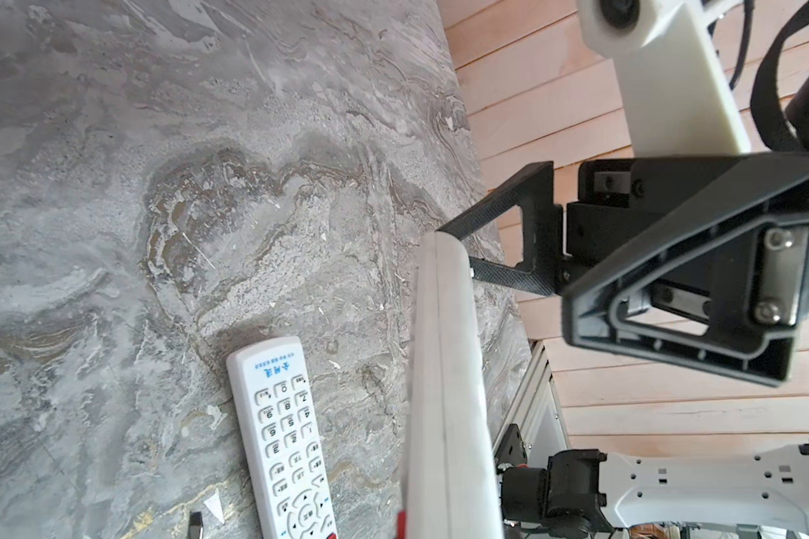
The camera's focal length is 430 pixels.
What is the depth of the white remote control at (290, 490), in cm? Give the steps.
Actual span ≈ 4.8 cm
Edge pixels: (256, 498), (327, 483)
Apparent span = √((327 − 256)² + (498 − 483)²) = 73 px
Depth = focal length × actual span ÷ apparent span = 430 × 4.8 ÷ 73 = 28.3 cm
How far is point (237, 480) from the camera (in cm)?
26.6
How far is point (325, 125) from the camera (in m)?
0.372
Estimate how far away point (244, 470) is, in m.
0.271
